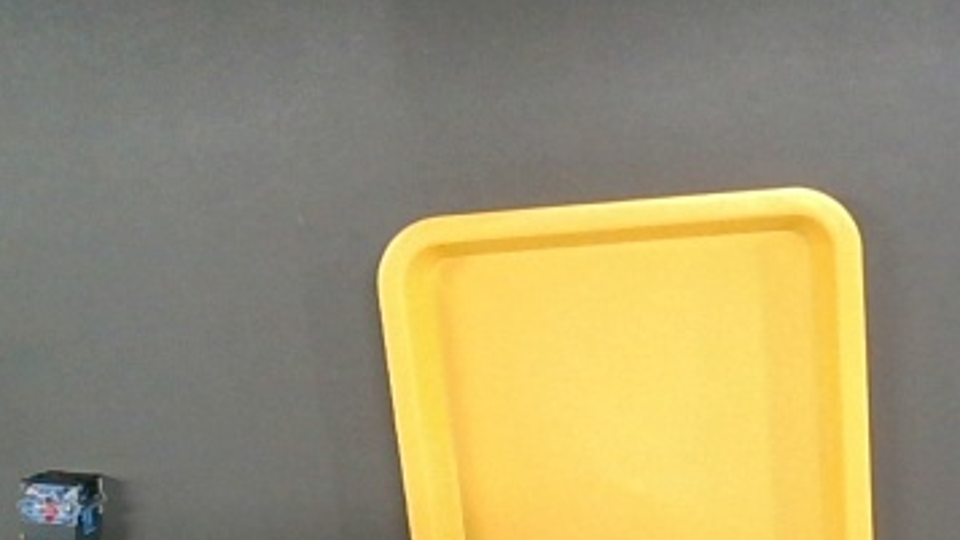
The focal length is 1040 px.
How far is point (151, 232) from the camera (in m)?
0.60
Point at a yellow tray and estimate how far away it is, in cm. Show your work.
Pixel: (630, 380)
Endpoints: (406, 498), (867, 463)
Span in the image = sqrt((867 - 406)^2 + (498 - 463)^2) = 462 px
True span: about 26.5 cm
Depth = focal length * true span / span in the image = 1040 * 26.5 / 462 = 59.7 cm
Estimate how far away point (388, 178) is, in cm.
59.0
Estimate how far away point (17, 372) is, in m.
0.62
